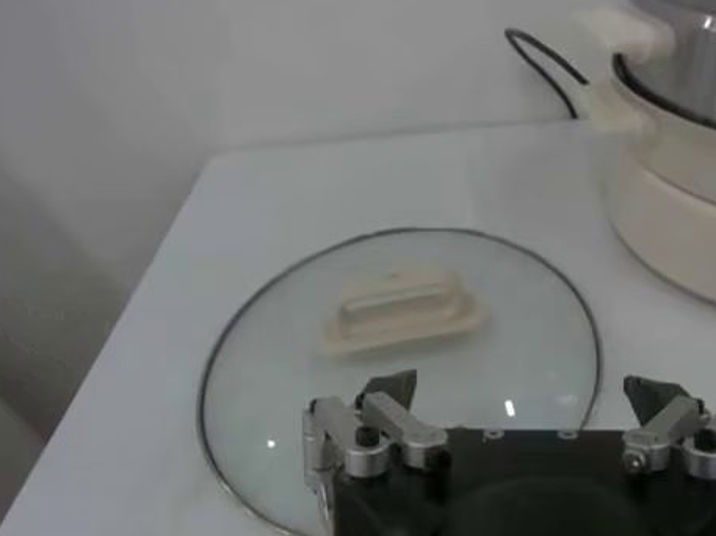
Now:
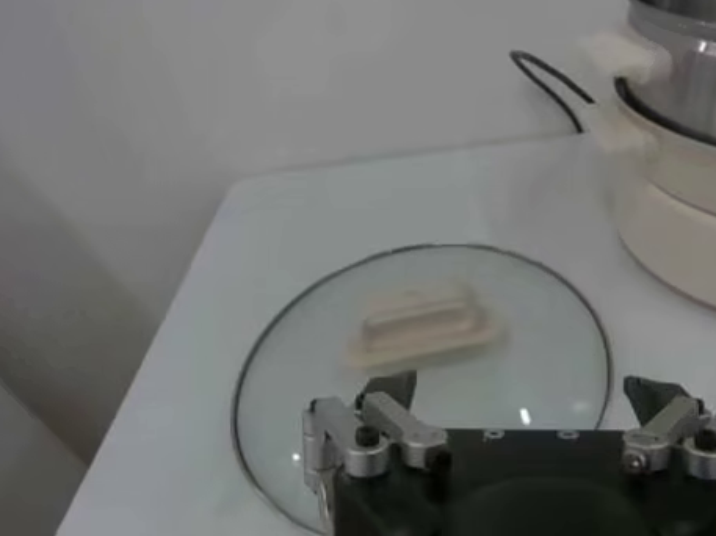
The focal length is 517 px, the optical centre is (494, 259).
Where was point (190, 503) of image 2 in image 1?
[148, 496]
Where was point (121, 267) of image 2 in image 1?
[92, 244]
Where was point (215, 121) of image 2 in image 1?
[192, 93]
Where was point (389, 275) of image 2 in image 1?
[370, 258]
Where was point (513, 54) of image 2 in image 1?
[507, 32]
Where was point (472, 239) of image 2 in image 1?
[458, 223]
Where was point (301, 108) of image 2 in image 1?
[283, 83]
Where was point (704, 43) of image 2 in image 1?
[709, 18]
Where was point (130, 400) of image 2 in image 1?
[90, 384]
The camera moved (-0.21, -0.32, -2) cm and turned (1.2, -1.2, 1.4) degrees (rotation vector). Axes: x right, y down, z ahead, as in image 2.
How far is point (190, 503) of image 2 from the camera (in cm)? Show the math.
Same point in image 1: (148, 496)
Lens distortion: small
With the camera's turn undone = (148, 496) rotated by (-1.2, 1.2, -1.4) degrees = (166, 514)
Shift in x = 166 - 190 = -24 px
Pixels from centre = 166 - 494 = -328 px
Depth = (focal length × move right - pixels from centre × move ahead) / shift = (517 × (-0.21) - (-328) × (-2)) / (-24) = (-108.57 - 656) / (-24) = -764.57 / (-24) = 31.9 cm
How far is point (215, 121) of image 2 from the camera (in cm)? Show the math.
Same point in image 1: (192, 93)
Lens distortion: small
With the camera's turn undone = (192, 93) rotated by (-1.2, 1.2, -1.4) degrees = (204, 114)
Shift in x = 204 - 215 = -11 px
Pixels from centre = 204 - 494 = -290 px
Depth = (focal length × move right - pixels from centre × move ahead) / shift = (517 × (-0.21) - (-290) × (-2)) / (-11) = (-108.57 - 580) / (-11) = -688.57 / (-11) = 62.6 cm
